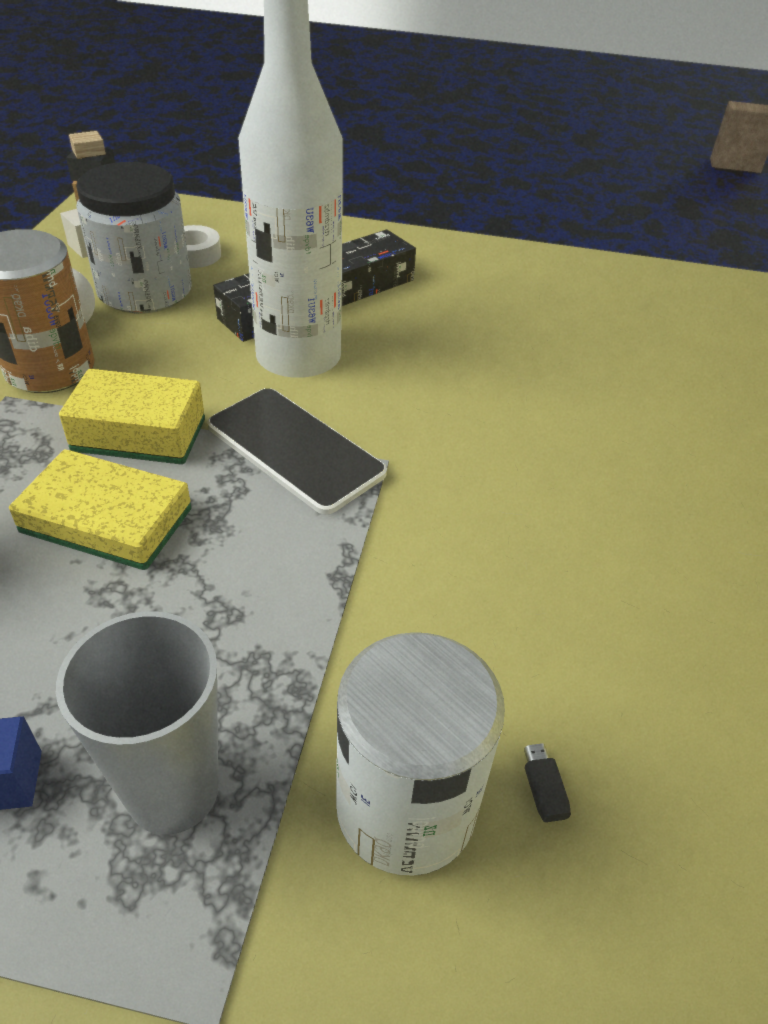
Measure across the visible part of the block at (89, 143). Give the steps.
Physical span ≈ 2.8 cm
Opposite edges: (72, 146), (102, 142)
Apparent span = √((102 - 72)² + (146 - 142)²) = 30 px
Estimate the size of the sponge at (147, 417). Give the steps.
Physical span ≈ 10.1 cm
Opposite edges: (62, 408), (202, 424)
Apparent span = √((202 - 62)² + (424 - 408)²) = 141 px
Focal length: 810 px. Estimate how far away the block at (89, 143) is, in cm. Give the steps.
Distance from the camera = focal length · physical span / apparent span = 810 · 2.8 / 30 = 75.6 cm
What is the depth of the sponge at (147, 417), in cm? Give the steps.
Distance from the camera = focal length · physical span / apparent span = 810 · 10.1 / 141 = 58.0 cm
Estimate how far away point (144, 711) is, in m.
0.42
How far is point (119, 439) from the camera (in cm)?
60.1
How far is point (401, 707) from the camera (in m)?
0.35
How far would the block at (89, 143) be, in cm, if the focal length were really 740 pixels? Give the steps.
Distance from the camera = focal length · physical span / apparent span = 740 · 2.8 / 30 = 69.1 cm
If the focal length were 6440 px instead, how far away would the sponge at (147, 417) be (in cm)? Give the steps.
Distance from the camera = focal length · physical span / apparent span = 6440 · 10.1 / 141 = 461.3 cm
